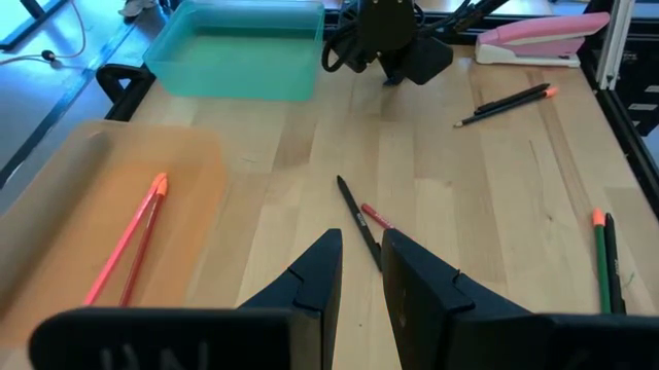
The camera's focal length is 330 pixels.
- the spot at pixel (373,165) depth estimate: 447 millimetres
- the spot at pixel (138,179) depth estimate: 444 millimetres
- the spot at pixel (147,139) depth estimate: 426 millimetres
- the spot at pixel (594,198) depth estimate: 408 millimetres
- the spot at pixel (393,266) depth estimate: 87 millimetres
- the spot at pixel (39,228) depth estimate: 377 millimetres
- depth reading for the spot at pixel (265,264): 372 millimetres
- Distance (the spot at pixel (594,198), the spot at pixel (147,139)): 567 millimetres
